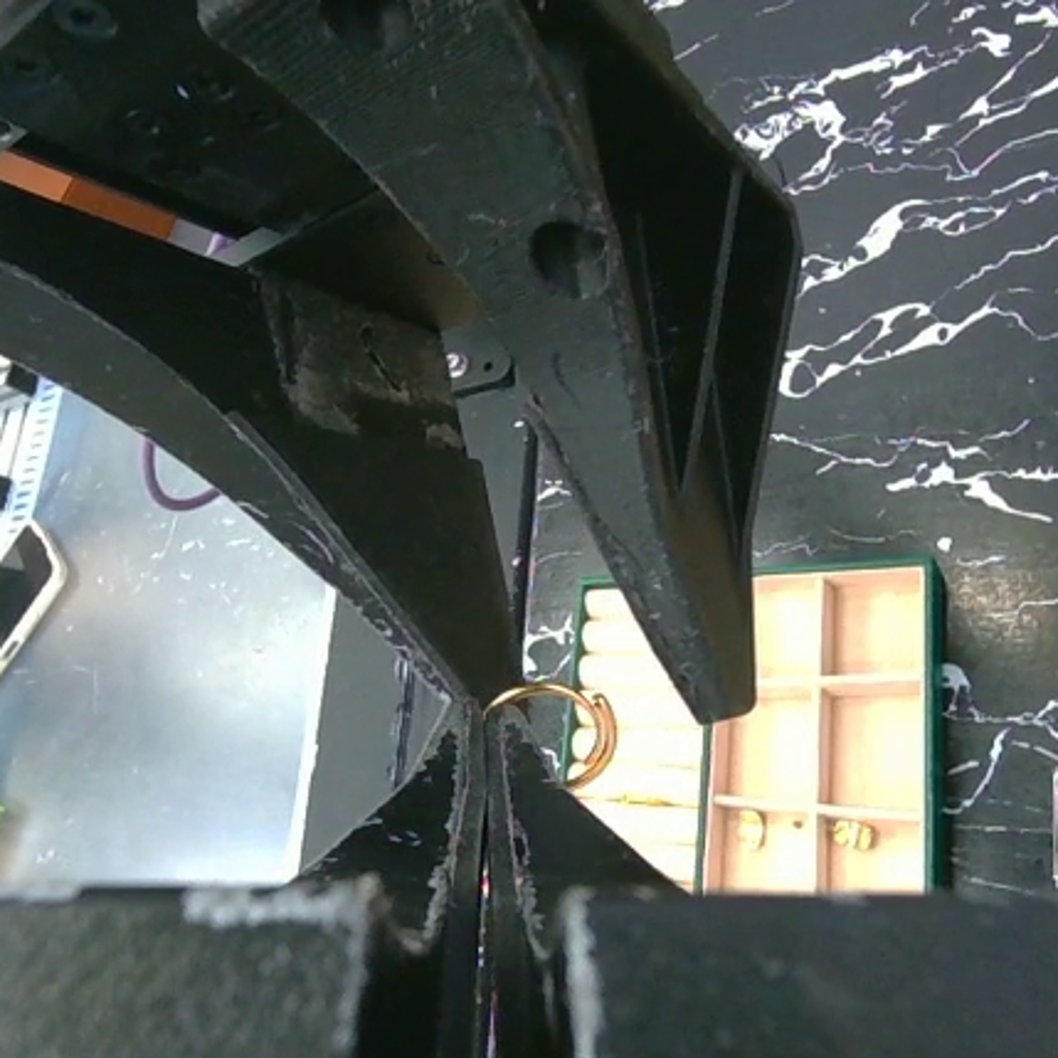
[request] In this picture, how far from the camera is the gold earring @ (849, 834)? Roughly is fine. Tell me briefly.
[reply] Estimated at 15 inches.
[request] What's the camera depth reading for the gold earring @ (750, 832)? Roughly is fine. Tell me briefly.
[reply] I'd say 15 inches.
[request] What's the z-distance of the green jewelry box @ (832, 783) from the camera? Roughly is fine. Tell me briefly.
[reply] Its depth is about 15 inches.
